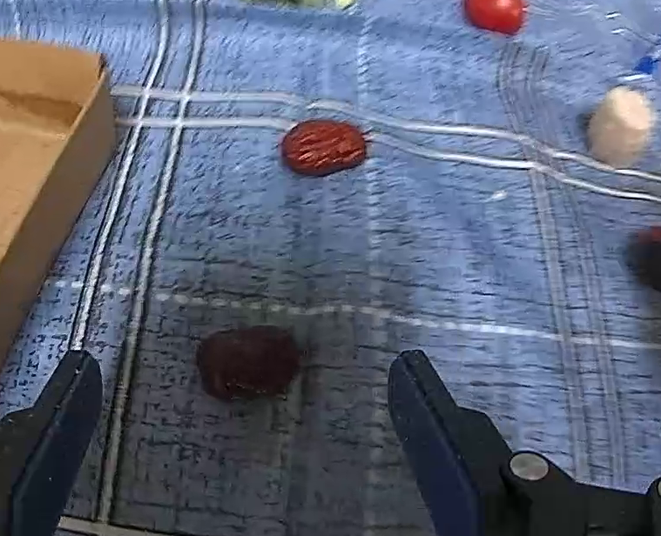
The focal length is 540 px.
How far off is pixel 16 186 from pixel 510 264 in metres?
0.17

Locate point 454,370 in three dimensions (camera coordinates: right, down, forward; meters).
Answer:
(0.037, 0.031, 0.156)

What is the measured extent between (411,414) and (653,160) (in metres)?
0.20

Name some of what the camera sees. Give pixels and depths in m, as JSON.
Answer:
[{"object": "cardboard tray", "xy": [84, 146], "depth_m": 0.143}, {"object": "dark date", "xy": [249, 364], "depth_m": 0.135}]

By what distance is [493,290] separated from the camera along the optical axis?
0.17 meters

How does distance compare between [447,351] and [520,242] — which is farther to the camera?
[520,242]

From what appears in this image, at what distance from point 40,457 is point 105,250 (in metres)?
0.09

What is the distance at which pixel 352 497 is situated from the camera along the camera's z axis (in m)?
0.13

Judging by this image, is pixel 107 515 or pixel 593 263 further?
pixel 593 263

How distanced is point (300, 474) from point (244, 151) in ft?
0.36

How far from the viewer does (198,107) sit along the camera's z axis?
19.2 centimetres

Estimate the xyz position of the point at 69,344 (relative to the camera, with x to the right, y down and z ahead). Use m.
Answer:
(-0.073, 0.023, 0.138)

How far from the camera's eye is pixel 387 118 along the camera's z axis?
20.3 cm

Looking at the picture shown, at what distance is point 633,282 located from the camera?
18.6 centimetres

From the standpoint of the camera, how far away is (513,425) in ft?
0.49

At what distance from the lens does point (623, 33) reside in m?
0.28

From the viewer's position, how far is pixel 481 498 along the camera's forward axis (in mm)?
75

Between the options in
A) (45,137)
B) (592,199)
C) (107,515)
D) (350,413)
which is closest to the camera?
(107,515)
